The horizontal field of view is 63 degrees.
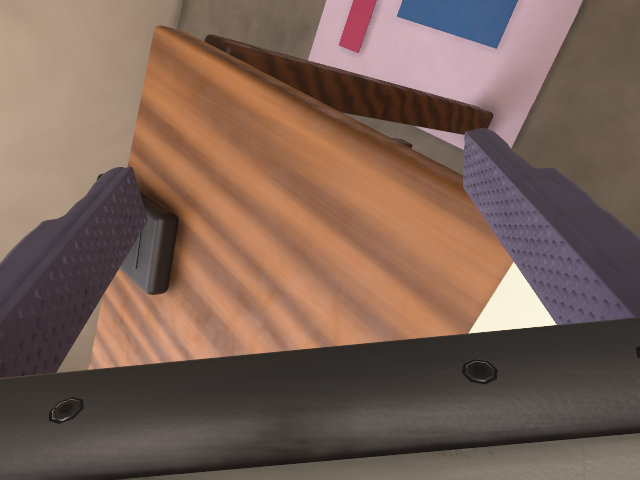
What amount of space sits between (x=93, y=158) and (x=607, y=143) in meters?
1.83

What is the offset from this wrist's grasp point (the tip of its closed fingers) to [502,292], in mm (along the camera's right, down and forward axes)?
(132, 61, 149)

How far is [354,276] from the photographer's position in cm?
45.1

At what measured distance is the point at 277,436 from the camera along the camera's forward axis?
0.07 m

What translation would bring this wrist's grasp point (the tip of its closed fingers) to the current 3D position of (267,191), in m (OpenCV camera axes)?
(-0.046, -0.024, 0.320)

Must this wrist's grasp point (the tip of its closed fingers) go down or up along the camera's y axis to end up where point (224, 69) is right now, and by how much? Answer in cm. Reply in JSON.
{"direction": "up", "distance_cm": 16.1}

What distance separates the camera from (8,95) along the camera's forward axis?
5.840ft

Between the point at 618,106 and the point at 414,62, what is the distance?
0.48 metres

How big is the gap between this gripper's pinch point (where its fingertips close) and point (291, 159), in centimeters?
29.8

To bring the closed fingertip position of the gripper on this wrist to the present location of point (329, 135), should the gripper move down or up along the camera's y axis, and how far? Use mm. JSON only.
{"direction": "up", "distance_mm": 68}

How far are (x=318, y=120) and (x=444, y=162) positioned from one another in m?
0.84

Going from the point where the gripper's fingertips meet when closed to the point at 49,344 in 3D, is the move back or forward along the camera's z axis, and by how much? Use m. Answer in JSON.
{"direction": "back", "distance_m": 0.073}

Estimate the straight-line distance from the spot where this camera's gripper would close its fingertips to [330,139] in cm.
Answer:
26.4

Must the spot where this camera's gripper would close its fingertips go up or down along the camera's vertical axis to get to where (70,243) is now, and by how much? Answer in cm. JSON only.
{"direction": "down", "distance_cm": 2.6}

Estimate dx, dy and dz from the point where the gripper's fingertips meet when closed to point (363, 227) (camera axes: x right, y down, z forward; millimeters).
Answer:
(45, 14, 234)

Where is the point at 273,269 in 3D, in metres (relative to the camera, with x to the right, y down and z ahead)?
(-0.047, 0.030, 0.526)

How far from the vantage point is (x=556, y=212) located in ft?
0.43

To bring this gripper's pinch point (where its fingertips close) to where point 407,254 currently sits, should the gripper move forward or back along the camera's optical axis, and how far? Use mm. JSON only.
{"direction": "forward", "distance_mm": 204}

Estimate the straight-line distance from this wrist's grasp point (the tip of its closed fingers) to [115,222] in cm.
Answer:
7.1

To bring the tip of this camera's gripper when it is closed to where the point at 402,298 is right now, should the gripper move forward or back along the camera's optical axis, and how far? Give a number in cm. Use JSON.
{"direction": "forward", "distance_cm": 21.0}
